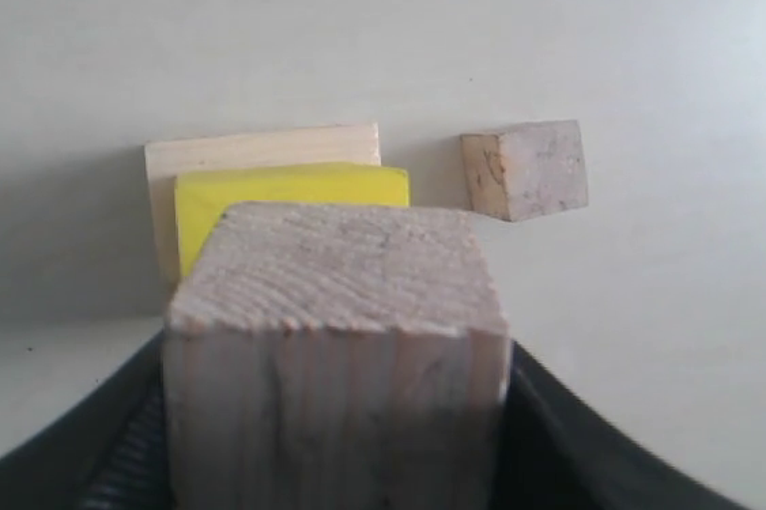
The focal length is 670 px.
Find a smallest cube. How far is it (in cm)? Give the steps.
Location: (523, 167)
Edge pixels: (468, 182), (582, 160)
Span in pixels = √((582 - 468)² + (182 - 160)²) = 116 px
True span ≈ 5.1 cm
Distance = focal length × true span / span in pixels = 670 × 5.1 / 116 = 29.5 cm
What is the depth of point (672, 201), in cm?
35.3
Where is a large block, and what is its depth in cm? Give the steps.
Location: (335, 362)
Edge pixels: (165, 380), (506, 380)
Span in pixels = 506 - 165 = 341 px
True span ≈ 4.4 cm
Distance = focal length × true span / span in pixels = 670 × 4.4 / 341 = 8.6 cm
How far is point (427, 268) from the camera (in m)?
0.10
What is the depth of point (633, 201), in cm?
34.8
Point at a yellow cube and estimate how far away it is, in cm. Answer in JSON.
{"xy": [203, 192], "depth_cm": 16.3}
